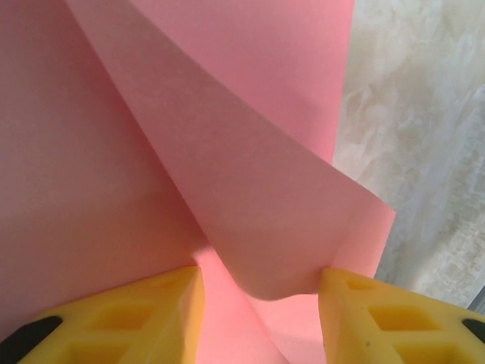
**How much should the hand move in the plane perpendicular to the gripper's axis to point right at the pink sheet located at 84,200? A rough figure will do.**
3 cm left, 4 cm up.

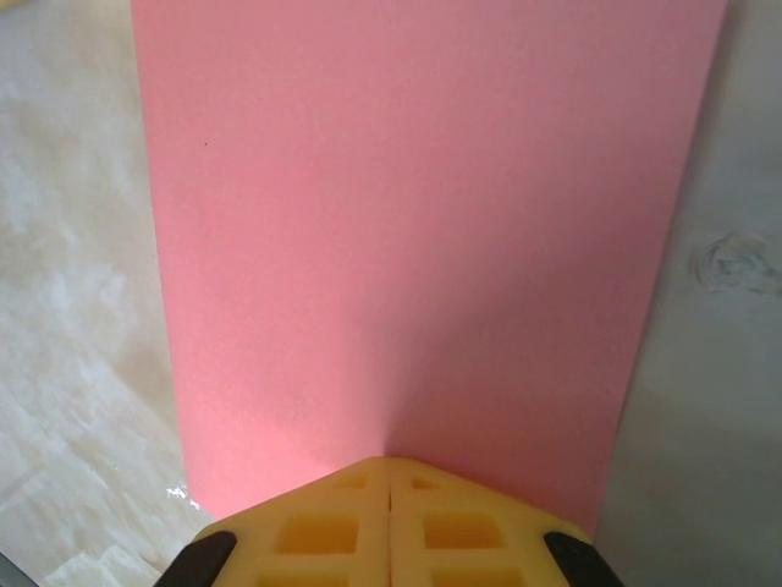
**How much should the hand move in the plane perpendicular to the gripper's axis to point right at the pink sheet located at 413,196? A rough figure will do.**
0 cm right, 5 cm up.

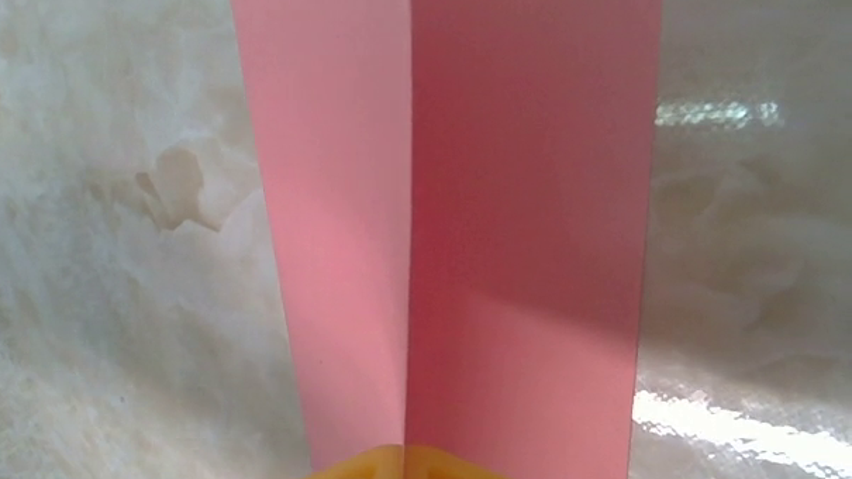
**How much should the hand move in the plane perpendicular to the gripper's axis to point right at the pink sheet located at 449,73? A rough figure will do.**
1 cm right, 6 cm up.

